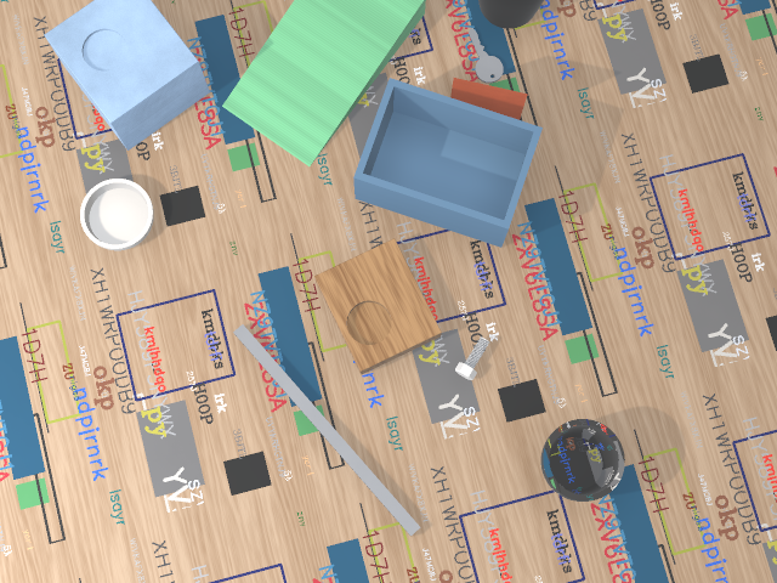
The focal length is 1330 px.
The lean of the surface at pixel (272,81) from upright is 78°.
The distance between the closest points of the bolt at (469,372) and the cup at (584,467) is 3.2 in.
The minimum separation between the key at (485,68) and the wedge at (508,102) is 0.4 in.
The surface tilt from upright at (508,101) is 0°.
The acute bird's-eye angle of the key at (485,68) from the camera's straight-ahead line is 14°.
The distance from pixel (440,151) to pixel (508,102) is 3.1 in.
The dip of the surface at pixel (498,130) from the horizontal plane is 90°.
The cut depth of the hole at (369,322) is 0.3 in.
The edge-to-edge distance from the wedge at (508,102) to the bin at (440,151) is 0.6 in.
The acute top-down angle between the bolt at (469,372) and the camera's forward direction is 30°.
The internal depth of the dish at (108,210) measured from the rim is 0.5 in.
